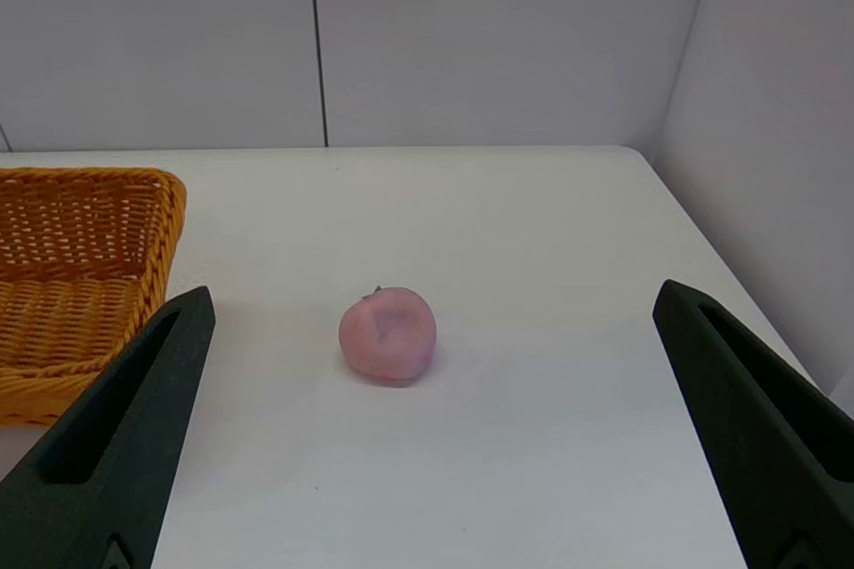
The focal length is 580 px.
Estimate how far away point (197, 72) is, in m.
0.648
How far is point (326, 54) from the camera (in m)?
0.630
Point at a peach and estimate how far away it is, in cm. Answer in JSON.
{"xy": [388, 333], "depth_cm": 35.3}
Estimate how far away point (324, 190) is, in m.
0.605
